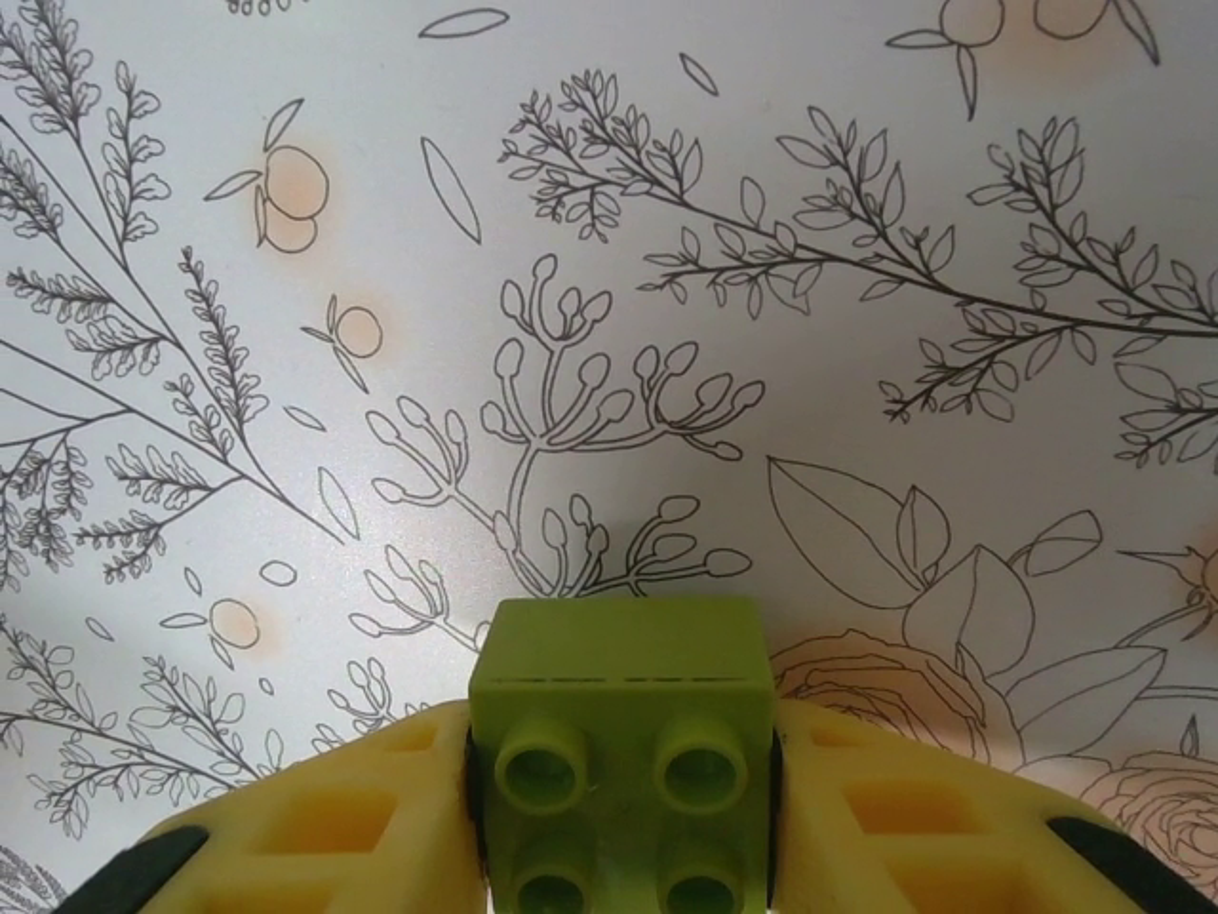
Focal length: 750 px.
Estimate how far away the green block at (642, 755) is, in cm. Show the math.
Actual size ≈ 3.1 cm
Endpoints: (478, 755), (769, 755)
Size in the image = 769 - 478 = 291 px
Depth = focal length × actual size / size in the image = 750 × 3.1 / 291 = 8.0 cm
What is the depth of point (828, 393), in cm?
8.9
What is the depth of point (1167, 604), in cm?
8.8
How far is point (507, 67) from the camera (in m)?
0.087
